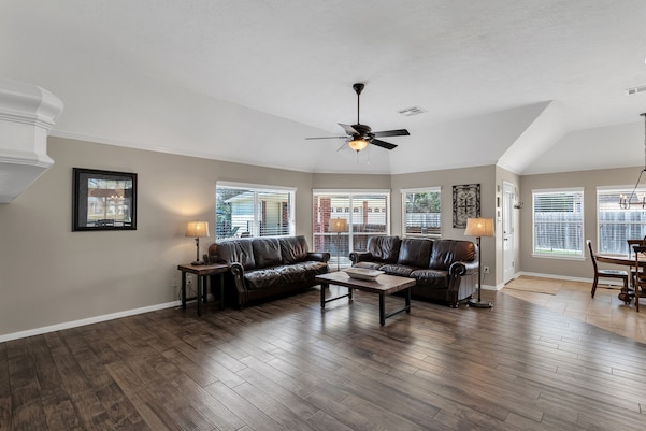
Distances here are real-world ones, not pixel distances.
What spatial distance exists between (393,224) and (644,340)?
4.59m

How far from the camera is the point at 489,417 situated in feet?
7.75

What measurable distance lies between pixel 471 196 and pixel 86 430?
636 centimetres

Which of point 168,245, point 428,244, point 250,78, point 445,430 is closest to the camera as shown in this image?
point 445,430

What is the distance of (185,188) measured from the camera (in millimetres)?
5317

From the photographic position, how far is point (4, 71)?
337 cm

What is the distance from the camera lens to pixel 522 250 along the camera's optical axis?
7.54 meters

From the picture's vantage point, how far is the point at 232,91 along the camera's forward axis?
4.35m

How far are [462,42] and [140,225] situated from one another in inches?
185

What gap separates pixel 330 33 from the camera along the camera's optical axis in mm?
2996

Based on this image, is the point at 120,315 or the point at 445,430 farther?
the point at 120,315

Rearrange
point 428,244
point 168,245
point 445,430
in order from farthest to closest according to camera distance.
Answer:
1. point 428,244
2. point 168,245
3. point 445,430

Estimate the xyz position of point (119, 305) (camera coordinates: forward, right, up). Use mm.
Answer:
(4623, -2835, -1260)

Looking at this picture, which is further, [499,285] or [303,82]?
[499,285]

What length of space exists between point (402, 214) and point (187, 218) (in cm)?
458

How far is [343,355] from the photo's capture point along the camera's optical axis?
337cm

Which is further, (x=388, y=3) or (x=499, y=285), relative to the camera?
(x=499, y=285)

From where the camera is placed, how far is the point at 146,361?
3259 mm

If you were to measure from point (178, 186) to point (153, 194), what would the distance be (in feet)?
1.36

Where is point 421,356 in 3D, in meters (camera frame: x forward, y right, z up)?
(3.33, 1.00, -1.42)

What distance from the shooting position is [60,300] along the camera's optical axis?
4161 mm

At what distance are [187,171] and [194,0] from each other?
319 centimetres

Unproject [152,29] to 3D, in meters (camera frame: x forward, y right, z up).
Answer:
(2.93, -1.52, 1.66)
